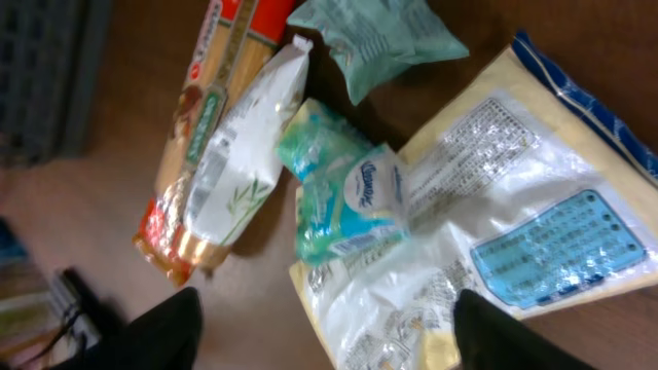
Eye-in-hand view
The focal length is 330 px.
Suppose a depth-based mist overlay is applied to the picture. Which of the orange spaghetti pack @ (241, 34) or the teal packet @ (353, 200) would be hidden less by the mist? The teal packet.
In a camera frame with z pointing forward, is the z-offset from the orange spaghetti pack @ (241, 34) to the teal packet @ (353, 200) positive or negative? Negative.
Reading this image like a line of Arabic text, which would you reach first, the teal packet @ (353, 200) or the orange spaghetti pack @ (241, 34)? The teal packet.
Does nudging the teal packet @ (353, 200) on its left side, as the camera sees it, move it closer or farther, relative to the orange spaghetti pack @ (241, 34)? Farther.
